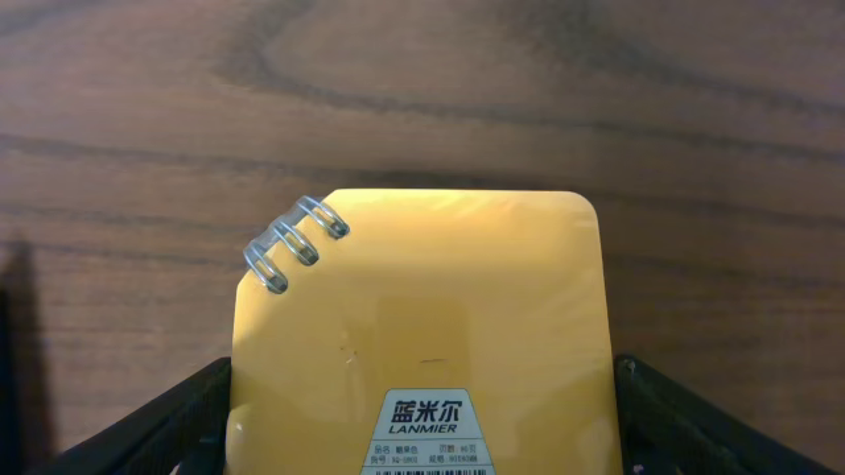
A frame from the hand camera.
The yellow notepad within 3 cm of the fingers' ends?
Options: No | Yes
Yes

